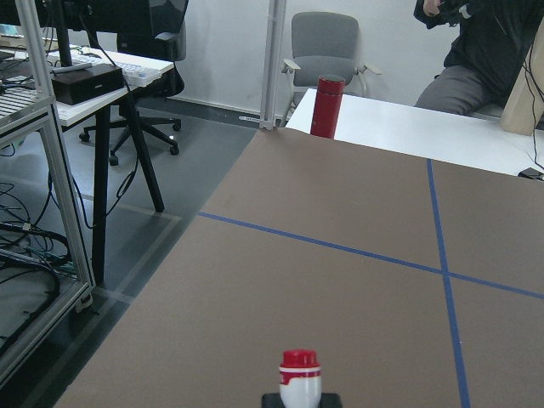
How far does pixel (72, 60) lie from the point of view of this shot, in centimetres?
141.6 centimetres
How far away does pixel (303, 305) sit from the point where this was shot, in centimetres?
52.2 centimetres
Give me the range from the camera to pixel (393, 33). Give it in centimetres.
243.2 centimetres
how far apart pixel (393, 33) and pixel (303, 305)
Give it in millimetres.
2360 millimetres
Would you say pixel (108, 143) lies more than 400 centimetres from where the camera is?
no
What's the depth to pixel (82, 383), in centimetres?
40.8 centimetres
